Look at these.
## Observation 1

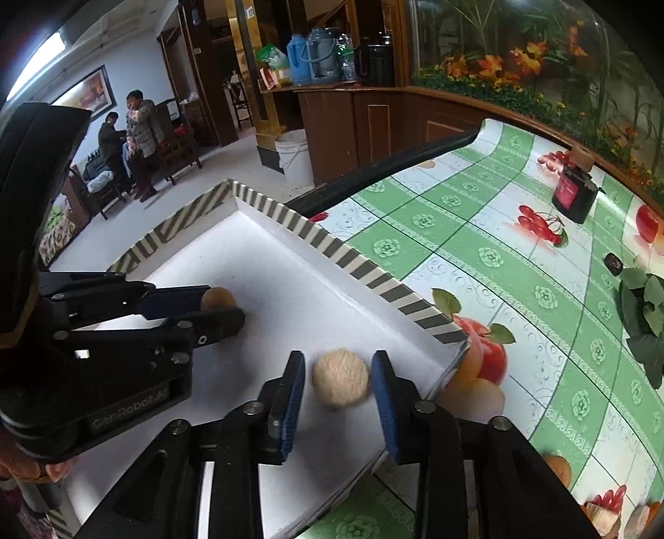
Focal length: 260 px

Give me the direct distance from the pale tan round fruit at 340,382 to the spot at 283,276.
89 mm
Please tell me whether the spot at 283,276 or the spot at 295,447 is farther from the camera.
The spot at 283,276
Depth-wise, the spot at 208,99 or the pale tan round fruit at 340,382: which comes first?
The pale tan round fruit at 340,382
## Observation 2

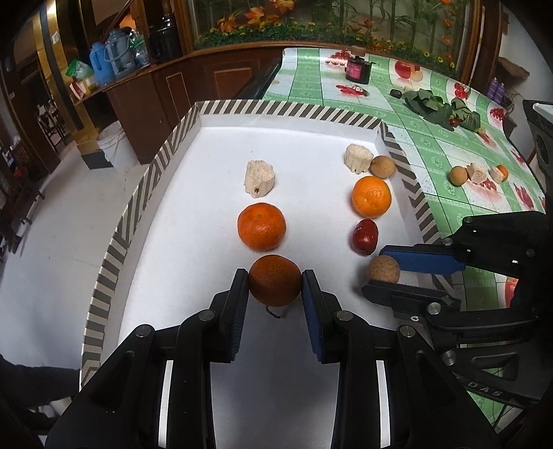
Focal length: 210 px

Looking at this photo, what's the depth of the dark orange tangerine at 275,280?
109 mm
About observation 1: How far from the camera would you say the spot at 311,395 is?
128 mm
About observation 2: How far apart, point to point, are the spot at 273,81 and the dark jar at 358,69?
195 mm
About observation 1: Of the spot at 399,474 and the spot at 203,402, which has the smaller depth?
The spot at 399,474
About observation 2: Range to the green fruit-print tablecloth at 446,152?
238 mm
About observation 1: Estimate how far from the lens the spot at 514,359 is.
130 mm
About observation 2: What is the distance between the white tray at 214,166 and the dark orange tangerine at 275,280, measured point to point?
137 mm
